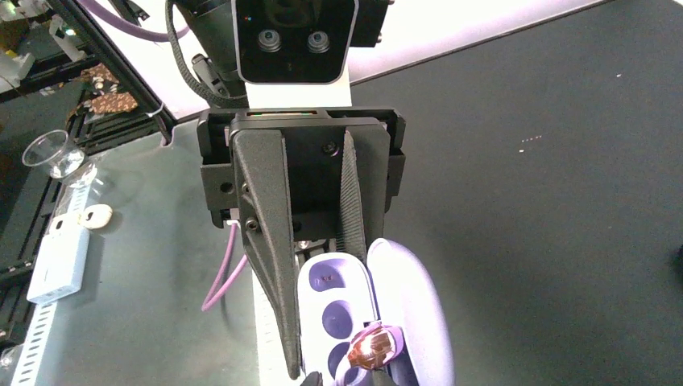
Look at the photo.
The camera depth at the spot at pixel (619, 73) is 568 millimeters.
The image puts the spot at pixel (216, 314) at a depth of 482 millimeters.
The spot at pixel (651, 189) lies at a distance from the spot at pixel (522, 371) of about 297 millimeters.
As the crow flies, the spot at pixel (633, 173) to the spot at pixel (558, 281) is 198 millimeters.
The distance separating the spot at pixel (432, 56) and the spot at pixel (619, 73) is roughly 317 millimeters.
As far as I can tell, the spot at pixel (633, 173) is 464 millimeters from the camera.
